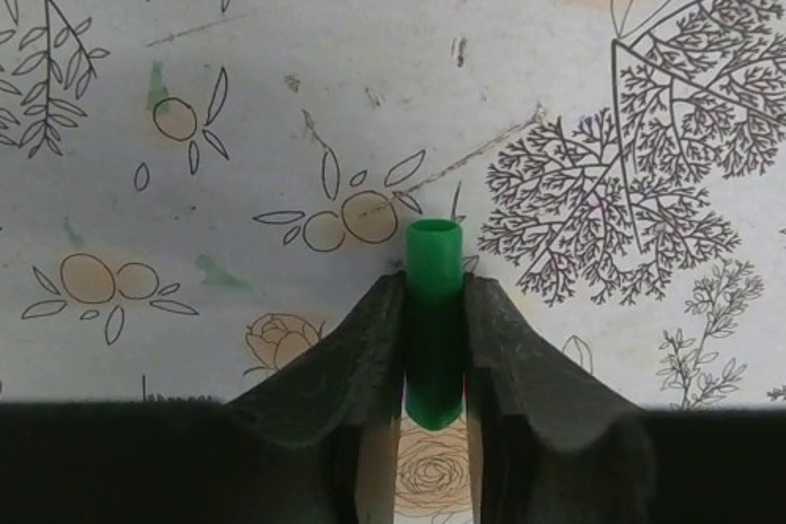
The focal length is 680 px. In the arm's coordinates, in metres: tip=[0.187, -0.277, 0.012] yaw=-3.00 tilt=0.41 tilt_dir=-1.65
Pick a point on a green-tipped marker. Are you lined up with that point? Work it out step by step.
Green-tipped marker: pixel (437, 329)
Spot straight below the gripper: (442, 292)
Offset right in the image ~ -0.002 m
Offset up in the image ~ 0.000 m
Image right, in the arm's axes = (cos(yaw), sin(yaw)) = (cos(-3.00), sin(-3.00)) = (-0.990, -0.141)
Image up, in the arm's axes = (-sin(yaw), cos(yaw)) = (0.141, -0.990)
Move = offset right * image right + offset up * image up = -0.002 * (-0.990, -0.141) + 0.000 * (0.141, -0.990) = (0.002, 0.000) m
New position = tip + move = (0.187, -0.277) + (0.002, 0.000) = (0.189, -0.277) m
Length of the move = sqrt(0.002**2 + 0.000**2) = 0.002 m
Lined up (within 0.02 m)? 0.002 < 0.02, so yes
